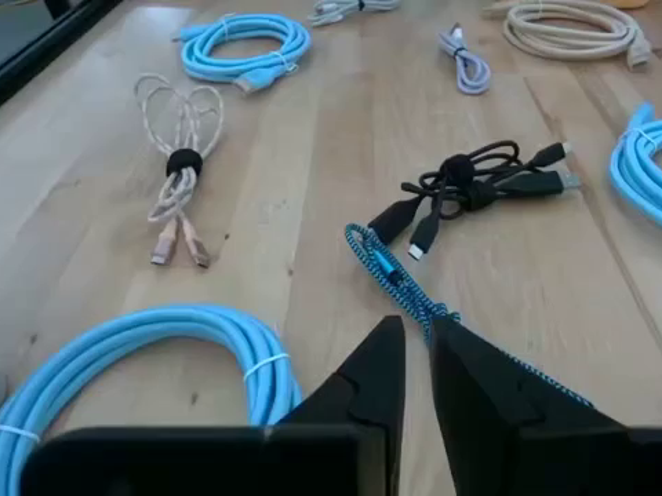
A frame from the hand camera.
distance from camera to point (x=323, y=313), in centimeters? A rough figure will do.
Approximately 24 centimeters.
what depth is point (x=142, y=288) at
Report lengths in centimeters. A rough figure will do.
Approximately 27 centimeters.
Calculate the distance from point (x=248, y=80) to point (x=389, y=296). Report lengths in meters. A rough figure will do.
Approximately 0.27 meters.
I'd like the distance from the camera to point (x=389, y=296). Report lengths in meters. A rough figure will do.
Approximately 0.24 meters.
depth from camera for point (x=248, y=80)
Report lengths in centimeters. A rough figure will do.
Approximately 41 centimeters.
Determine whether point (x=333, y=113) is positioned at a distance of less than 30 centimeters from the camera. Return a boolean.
False
